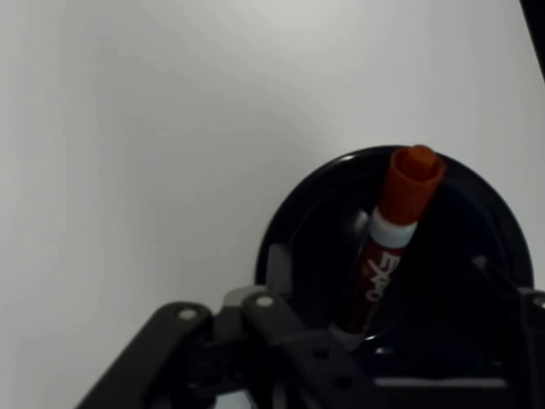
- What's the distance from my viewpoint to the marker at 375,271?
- Its depth is about 19.7 centimeters.
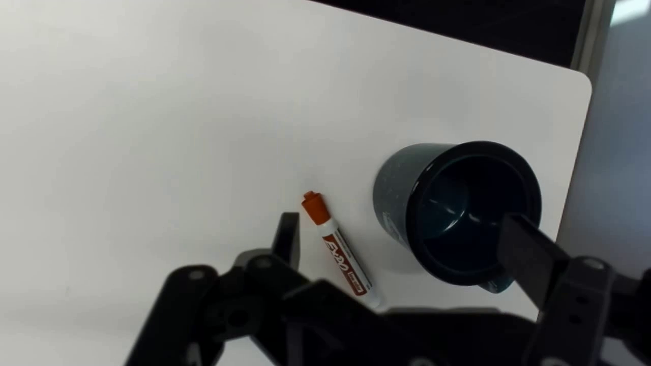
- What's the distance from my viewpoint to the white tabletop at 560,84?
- Its depth is about 35.8 centimeters.
